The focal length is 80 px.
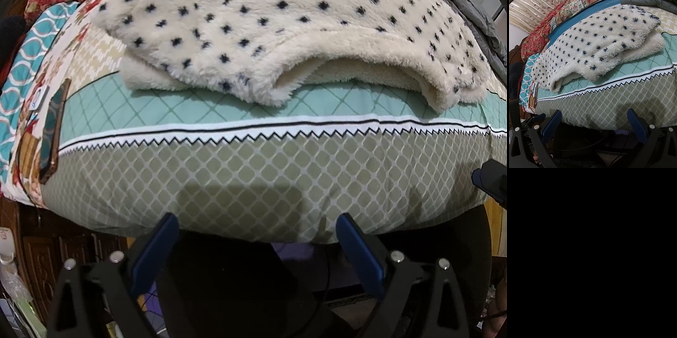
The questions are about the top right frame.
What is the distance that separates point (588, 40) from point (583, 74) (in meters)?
0.08

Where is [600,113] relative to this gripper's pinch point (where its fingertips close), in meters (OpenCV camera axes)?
(0.014, 0.018, 0.030)

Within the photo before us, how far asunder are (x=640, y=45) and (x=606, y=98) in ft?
0.41

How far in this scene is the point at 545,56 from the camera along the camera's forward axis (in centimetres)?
25.9

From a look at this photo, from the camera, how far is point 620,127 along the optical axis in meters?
0.13

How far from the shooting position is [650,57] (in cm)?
12.1

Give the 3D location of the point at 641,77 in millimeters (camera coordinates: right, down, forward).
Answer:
(89, -12, 128)

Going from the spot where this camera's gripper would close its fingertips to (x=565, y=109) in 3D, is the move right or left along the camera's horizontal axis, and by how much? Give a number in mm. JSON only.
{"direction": "left", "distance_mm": 84}

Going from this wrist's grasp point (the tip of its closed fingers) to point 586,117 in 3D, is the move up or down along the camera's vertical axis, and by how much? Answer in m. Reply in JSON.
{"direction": "down", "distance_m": 0.034}

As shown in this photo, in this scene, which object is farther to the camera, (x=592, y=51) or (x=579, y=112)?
(x=579, y=112)

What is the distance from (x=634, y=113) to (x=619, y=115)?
0.05 m

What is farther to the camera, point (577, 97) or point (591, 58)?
point (577, 97)

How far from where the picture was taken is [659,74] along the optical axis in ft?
0.34

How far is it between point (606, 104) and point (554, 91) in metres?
0.19

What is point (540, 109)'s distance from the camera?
1.092 ft

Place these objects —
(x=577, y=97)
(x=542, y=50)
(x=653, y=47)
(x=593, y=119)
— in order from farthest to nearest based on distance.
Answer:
(x=542, y=50), (x=577, y=97), (x=593, y=119), (x=653, y=47)

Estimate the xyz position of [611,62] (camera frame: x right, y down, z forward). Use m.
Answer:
(0.033, -0.040, 0.139)

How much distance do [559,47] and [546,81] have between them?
0.16 m

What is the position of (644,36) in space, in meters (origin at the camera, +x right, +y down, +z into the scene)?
(0.084, -0.080, 0.094)

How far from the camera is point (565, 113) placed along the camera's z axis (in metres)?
0.21

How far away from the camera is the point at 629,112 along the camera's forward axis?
9.9 cm

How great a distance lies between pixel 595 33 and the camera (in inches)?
5.57

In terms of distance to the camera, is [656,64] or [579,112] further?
[579,112]

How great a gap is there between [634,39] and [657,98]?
0.11 m

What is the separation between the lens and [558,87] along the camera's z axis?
25.2 centimetres

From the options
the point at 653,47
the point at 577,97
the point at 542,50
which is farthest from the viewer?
the point at 542,50

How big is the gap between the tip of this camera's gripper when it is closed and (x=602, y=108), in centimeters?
3.6
